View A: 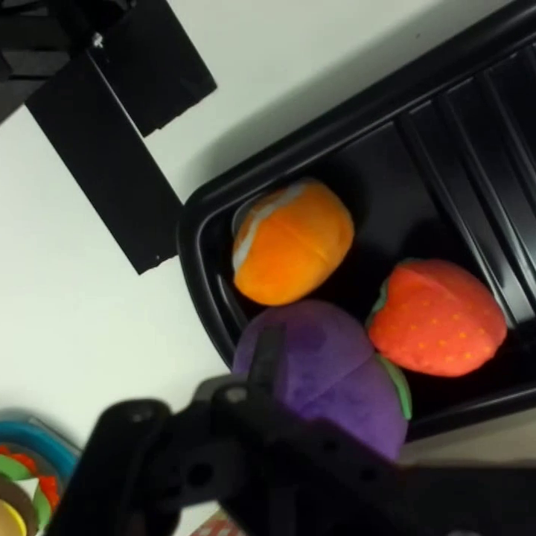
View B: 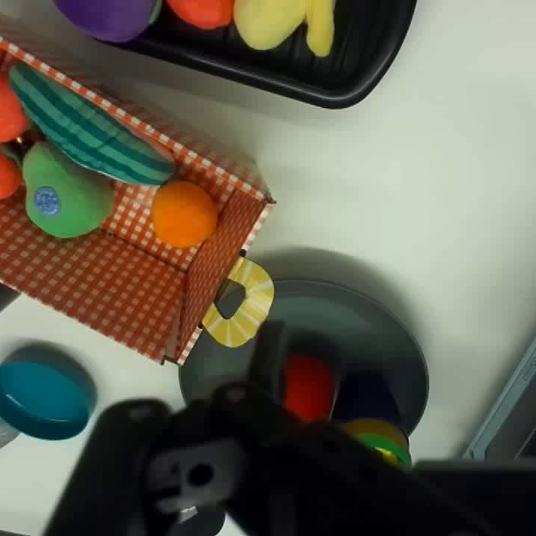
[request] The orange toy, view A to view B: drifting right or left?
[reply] left
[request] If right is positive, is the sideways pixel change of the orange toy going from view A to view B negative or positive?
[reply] negative
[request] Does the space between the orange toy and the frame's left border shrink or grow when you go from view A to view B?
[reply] shrink
